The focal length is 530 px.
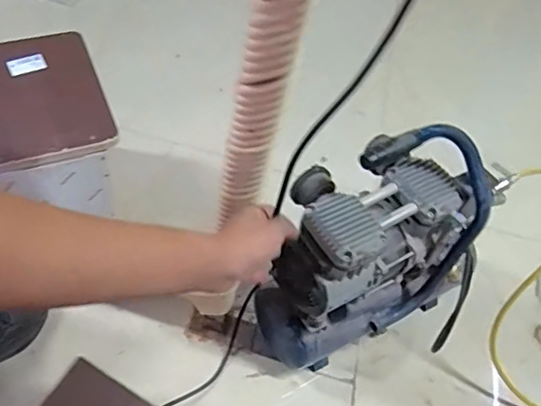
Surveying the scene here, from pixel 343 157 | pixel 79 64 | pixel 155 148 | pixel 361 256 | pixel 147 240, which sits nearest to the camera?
pixel 147 240

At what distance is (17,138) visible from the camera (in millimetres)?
793

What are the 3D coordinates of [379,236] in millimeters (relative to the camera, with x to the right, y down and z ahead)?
(142, 44, 730)

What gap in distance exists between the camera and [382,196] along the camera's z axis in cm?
78.8

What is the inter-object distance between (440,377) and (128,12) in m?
1.261

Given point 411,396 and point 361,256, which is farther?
point 411,396

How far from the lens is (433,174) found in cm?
81.1

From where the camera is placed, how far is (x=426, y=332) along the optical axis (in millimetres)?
1088

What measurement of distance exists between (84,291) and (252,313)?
65.6 centimetres

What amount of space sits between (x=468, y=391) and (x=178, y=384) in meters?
0.521

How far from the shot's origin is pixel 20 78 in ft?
2.877

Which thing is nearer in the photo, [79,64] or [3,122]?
[3,122]

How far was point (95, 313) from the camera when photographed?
0.969 m

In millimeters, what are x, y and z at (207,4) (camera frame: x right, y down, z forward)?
(-197, -617, 1617)

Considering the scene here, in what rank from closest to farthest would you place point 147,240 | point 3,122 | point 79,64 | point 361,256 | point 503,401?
point 147,240, point 361,256, point 3,122, point 79,64, point 503,401

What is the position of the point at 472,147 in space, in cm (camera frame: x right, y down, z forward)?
(26.6, -7.5, 74.6)

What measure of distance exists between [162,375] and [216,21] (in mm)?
1064

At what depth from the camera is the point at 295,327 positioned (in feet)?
2.928

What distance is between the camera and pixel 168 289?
45.5 centimetres

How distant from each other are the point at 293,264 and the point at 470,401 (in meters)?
0.462

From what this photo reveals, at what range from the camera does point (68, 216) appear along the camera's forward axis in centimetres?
39.3

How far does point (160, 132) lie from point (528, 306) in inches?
34.59
